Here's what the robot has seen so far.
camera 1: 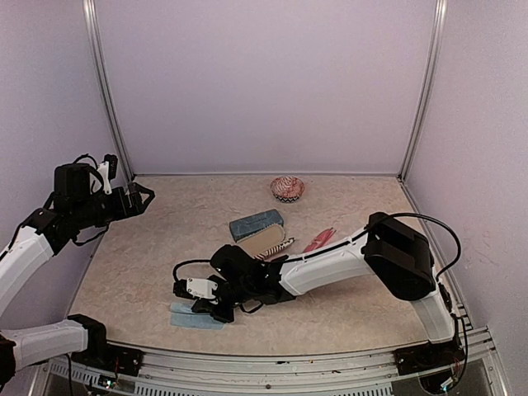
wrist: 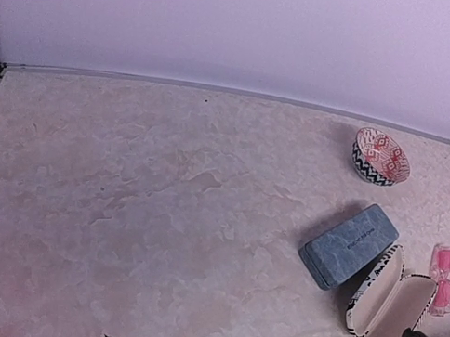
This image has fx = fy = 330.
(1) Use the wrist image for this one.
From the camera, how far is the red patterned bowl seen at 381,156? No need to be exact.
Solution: 58 cm
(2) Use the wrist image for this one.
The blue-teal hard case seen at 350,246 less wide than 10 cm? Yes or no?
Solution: yes
